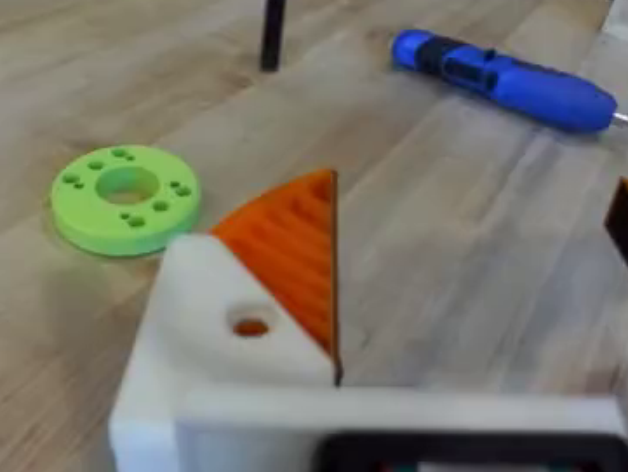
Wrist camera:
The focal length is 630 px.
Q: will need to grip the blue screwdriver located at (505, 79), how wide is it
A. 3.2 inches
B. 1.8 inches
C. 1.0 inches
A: B. 1.8 inches
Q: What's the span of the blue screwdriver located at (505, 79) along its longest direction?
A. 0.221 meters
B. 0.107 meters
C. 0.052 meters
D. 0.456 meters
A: A. 0.221 meters
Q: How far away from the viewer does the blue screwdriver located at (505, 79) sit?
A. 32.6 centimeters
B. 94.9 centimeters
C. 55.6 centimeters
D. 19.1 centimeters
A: C. 55.6 centimeters
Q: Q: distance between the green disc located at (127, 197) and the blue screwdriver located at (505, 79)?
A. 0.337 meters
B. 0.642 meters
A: A. 0.337 meters
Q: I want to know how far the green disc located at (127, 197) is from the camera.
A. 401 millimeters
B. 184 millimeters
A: A. 401 millimeters
